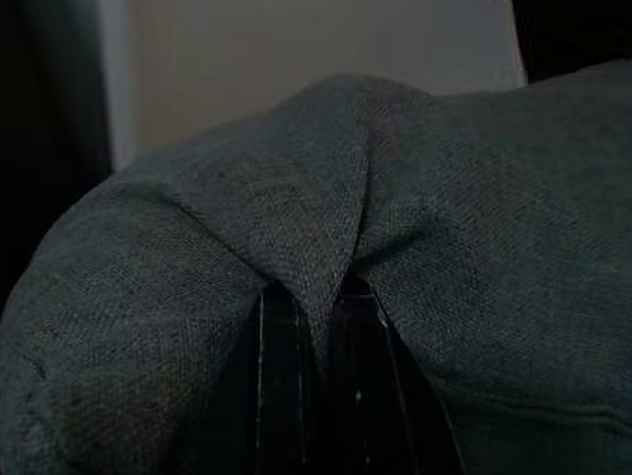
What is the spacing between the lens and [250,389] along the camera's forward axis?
0.078 meters

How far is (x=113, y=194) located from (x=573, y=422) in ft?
0.338

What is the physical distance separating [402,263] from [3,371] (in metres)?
0.073

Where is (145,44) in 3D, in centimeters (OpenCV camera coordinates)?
(-11.2, -12.7, 36.1)

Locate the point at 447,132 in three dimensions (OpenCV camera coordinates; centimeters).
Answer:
(2.9, -2.3, 12.8)

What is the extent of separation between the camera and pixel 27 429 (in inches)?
3.07

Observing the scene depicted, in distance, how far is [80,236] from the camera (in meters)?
0.113

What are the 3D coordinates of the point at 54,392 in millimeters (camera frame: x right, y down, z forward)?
(-38, 23, 81)

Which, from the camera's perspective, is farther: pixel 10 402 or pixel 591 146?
pixel 591 146

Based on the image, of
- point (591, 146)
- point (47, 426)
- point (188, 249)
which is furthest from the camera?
point (591, 146)

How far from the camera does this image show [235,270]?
0.106m

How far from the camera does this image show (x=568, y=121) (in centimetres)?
15.2

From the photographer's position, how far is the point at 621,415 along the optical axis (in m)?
0.110

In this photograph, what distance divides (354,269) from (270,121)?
49mm

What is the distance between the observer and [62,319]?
3.73 inches

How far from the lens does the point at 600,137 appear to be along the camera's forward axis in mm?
150

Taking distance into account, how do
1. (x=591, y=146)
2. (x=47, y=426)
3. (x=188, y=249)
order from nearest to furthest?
(x=47, y=426) < (x=188, y=249) < (x=591, y=146)

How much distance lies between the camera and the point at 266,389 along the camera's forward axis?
0.255 ft

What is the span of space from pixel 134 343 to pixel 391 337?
0.042 metres

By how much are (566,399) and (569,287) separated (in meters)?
0.022

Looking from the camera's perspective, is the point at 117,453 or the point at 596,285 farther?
the point at 596,285

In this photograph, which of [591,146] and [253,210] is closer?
[253,210]

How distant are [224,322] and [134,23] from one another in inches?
12.14
